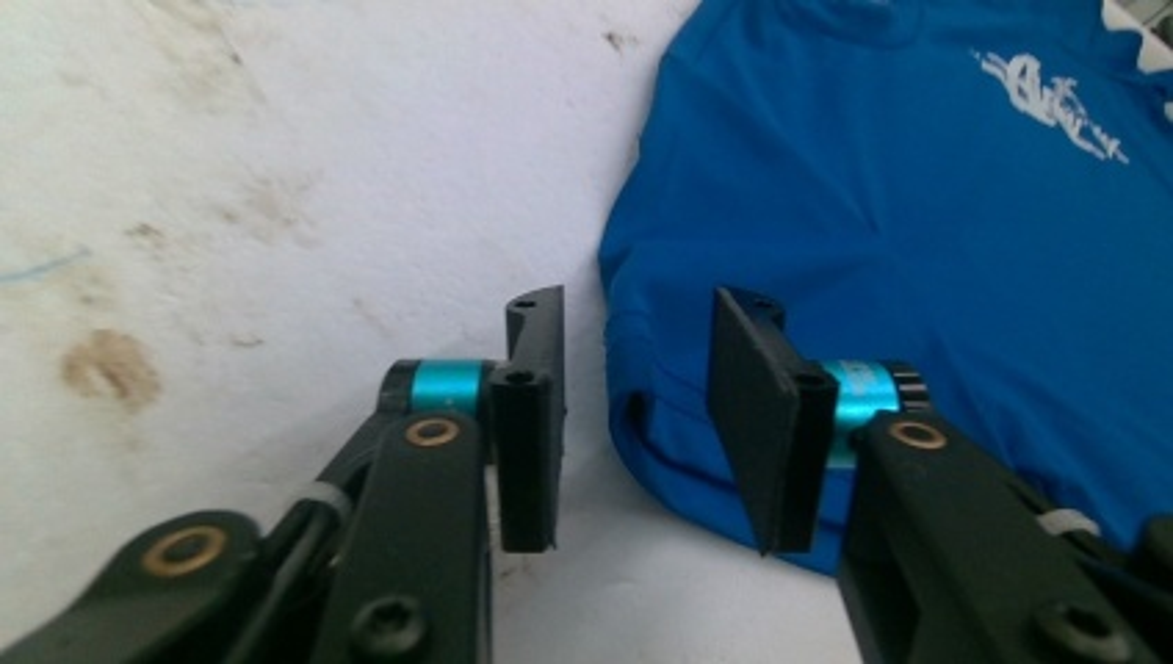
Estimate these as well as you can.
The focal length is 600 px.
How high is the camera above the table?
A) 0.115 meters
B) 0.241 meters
A
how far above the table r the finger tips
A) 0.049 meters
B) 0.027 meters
B
